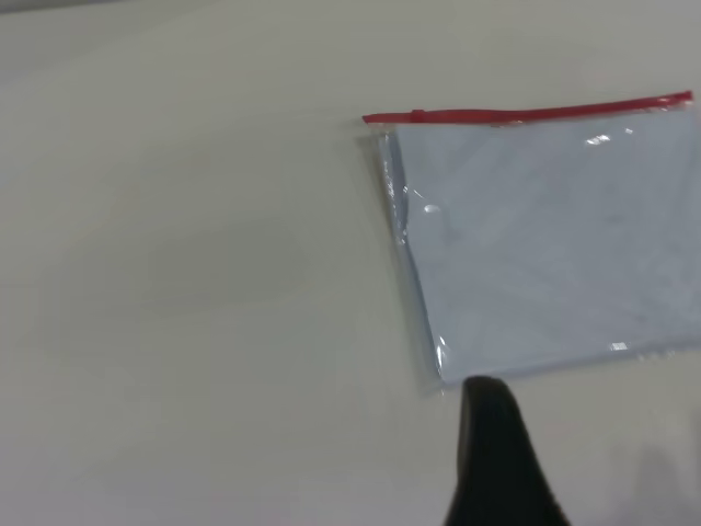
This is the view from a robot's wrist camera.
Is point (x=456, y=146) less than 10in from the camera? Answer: no
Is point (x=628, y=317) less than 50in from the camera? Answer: yes
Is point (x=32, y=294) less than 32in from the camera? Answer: yes
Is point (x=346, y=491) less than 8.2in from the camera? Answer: no
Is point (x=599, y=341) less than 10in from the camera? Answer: no
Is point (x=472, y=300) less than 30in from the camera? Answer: yes
